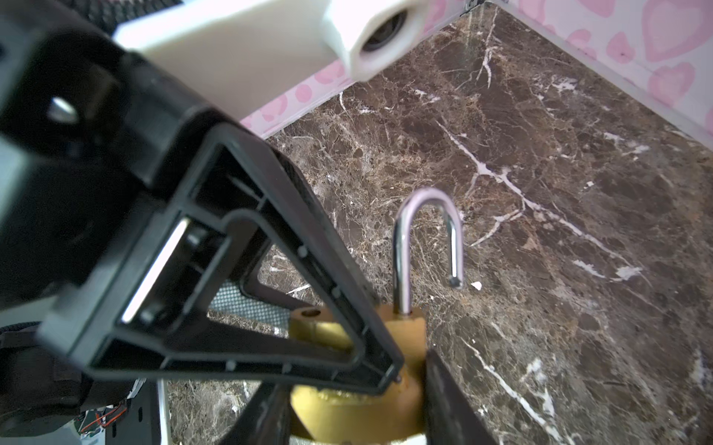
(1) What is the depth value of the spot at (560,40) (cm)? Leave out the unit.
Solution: 37.2
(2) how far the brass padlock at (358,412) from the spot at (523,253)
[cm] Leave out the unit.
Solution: 27.8
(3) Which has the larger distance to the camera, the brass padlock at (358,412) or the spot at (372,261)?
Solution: spot at (372,261)
